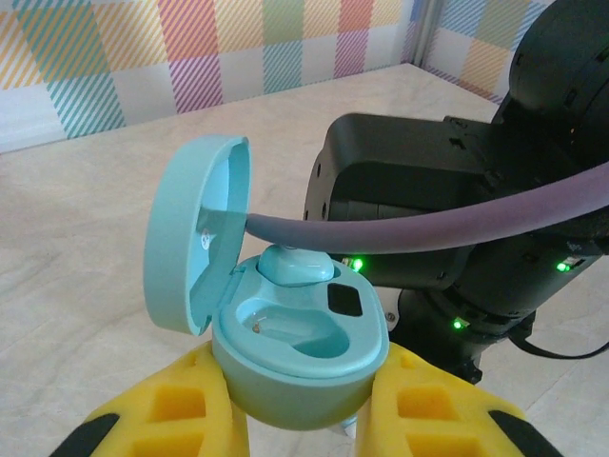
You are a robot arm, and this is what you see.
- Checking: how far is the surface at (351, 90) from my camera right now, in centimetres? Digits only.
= 73.7
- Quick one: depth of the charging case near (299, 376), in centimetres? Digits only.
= 7.2
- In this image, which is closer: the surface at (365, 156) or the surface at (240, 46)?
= surface at (365, 156)
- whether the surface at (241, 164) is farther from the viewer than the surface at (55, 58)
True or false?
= false
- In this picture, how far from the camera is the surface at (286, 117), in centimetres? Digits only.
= 64.0
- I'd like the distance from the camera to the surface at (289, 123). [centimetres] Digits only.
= 62.6
